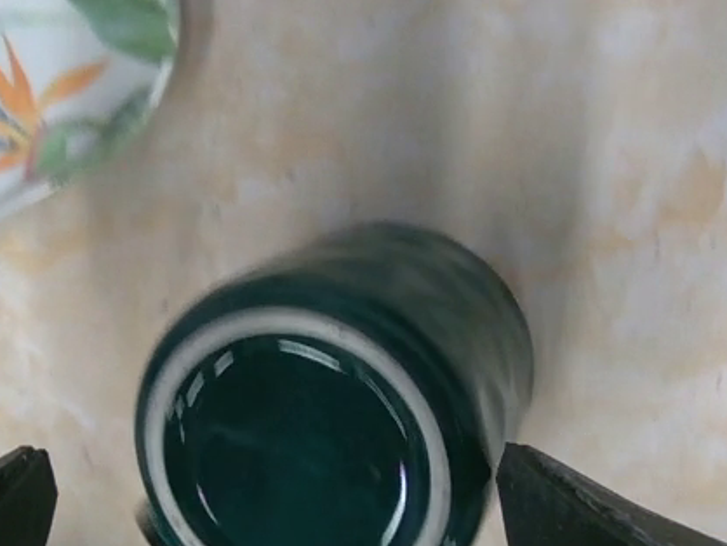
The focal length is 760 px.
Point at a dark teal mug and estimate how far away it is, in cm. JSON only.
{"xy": [338, 385], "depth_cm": 14.7}
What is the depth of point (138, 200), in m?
0.253
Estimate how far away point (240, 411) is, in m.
0.156
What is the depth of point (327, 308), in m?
0.146
